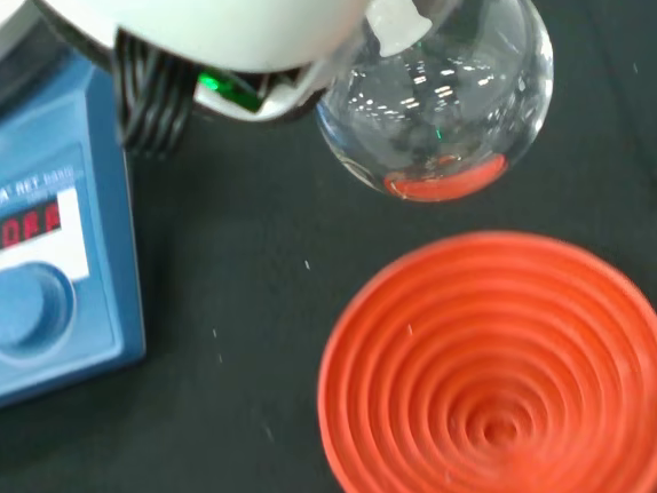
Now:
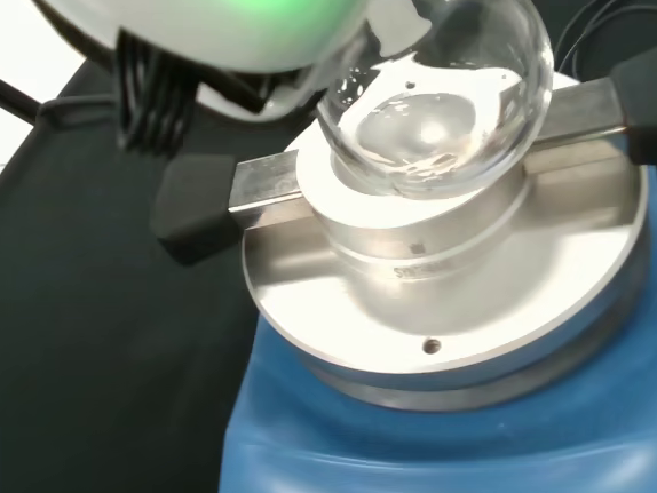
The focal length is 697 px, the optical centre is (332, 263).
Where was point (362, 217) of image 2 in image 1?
out of view
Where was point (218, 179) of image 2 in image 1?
out of view
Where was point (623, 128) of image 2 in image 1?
out of view
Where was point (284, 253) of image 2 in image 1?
out of view
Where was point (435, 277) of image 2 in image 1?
out of view
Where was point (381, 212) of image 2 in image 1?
out of view
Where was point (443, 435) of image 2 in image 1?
out of view
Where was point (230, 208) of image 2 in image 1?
out of view
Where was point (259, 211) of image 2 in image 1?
out of view
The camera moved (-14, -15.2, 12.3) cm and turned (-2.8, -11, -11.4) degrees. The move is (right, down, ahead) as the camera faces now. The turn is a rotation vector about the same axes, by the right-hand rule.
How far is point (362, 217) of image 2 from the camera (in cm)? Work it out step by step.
In image 1: out of view, so can't triangulate
Depth by eye ≈ 21.8 cm
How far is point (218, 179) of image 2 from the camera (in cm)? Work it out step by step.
In image 1: out of view, so can't triangulate
Depth by eye ≈ 25.7 cm
